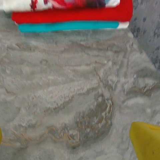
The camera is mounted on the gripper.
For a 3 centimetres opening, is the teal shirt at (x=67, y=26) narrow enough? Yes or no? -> Yes.
